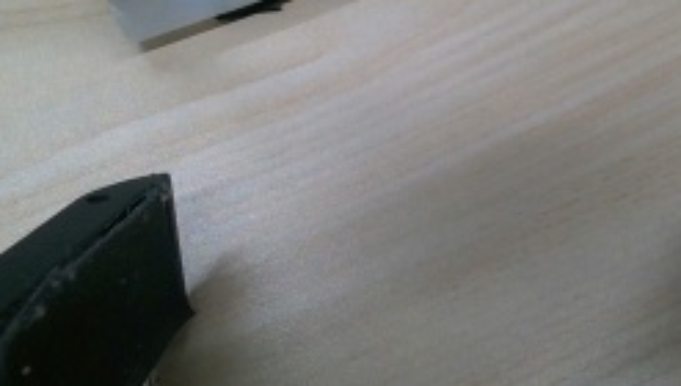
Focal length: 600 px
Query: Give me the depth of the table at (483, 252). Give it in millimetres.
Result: That's 100 mm.
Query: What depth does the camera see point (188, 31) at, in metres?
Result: About 0.126 m from the camera.
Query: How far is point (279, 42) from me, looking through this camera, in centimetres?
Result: Maybe 12.3 cm.
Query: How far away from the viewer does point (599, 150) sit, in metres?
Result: Roughly 0.105 m.
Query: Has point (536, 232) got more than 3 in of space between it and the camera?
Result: Yes.
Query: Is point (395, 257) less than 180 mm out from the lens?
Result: Yes.
